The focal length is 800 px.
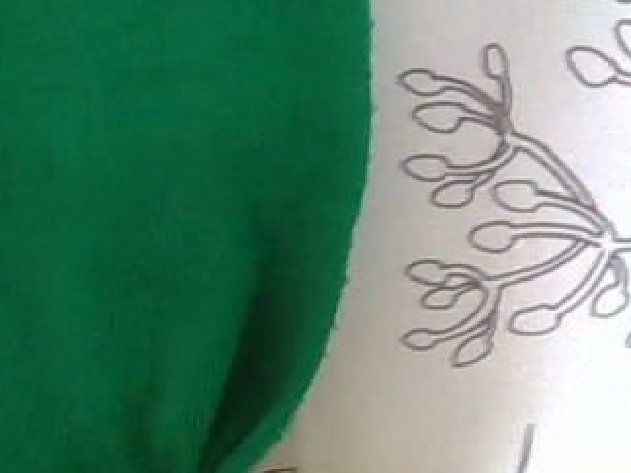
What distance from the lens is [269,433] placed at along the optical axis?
91mm

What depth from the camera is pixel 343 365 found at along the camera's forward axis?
92 mm

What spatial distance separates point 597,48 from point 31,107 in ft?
0.20

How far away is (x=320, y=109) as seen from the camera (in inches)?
3.33

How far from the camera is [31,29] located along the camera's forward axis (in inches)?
3.10

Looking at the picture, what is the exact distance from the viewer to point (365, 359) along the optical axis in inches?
3.63

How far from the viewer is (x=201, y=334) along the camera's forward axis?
0.09m

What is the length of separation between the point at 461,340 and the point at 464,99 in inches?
1.06

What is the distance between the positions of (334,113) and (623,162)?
0.105 ft

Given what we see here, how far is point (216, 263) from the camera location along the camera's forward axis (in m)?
0.09

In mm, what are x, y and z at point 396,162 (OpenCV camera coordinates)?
(8, -8, 88)

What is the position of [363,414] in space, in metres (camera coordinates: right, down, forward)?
(0.005, 0.020, 0.094)

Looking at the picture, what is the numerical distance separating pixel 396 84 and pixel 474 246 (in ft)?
0.07

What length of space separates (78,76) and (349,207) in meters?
0.03

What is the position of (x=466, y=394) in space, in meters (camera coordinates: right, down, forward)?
(0.017, 0.018, 0.095)

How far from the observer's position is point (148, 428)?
0.09 meters

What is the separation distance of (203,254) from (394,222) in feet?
0.07

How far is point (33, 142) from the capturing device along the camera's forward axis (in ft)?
0.27
